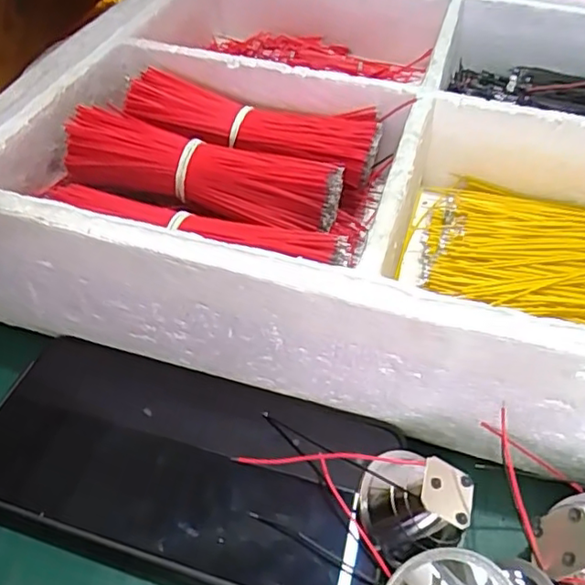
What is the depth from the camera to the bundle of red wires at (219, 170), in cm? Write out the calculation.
Opposite edges: (66, 139), (338, 204)
Physical size parallel to the image plane ≈ 13.5 cm
Apparent size = sqrt((338 - 66)^2 + (204 - 139)^2) = 280 px
Focal length ≈ 600 px
Distance = focal length * physical size / apparent size = 600 * 13.5 / 280 = 28.9 cm
